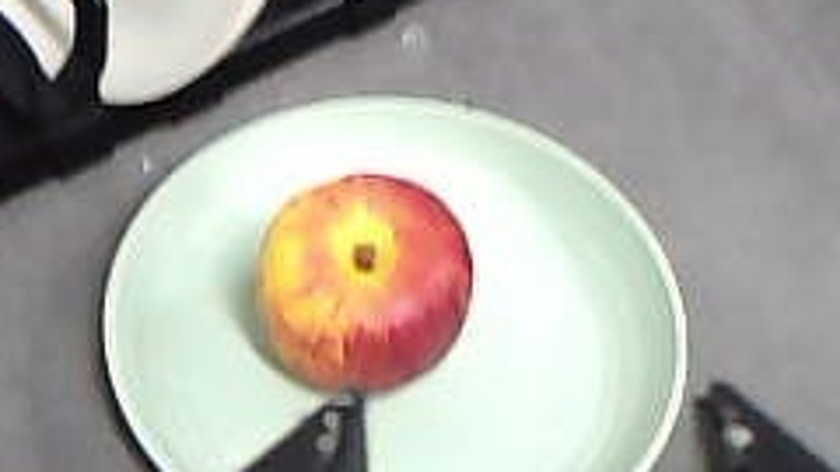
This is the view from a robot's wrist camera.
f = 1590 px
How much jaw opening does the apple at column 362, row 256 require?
roughly 6.9 cm
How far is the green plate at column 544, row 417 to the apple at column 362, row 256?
roughly 9.2 cm
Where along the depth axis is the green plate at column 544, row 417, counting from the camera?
roughly 55.1 cm
